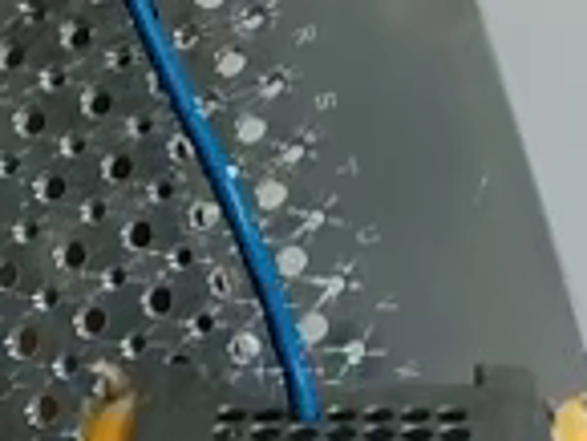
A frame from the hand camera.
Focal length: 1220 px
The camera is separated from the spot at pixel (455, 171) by 34 cm.
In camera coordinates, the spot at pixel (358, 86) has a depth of 35 cm.
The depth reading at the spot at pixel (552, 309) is 34 cm.
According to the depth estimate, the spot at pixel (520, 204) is 34 cm from the camera.
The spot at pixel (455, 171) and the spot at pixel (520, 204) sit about 2 cm from each other.
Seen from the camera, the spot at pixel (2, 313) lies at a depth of 34 cm.
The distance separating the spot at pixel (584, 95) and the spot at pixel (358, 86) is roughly 6 cm.
